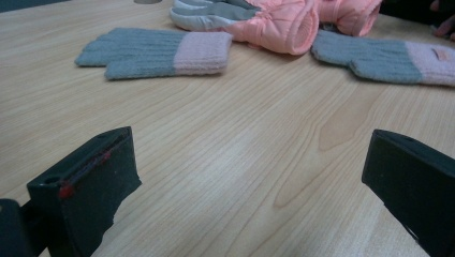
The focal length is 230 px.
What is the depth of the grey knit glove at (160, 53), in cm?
24.3
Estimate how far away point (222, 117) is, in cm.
18.9
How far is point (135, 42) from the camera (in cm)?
25.8
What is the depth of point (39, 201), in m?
0.05
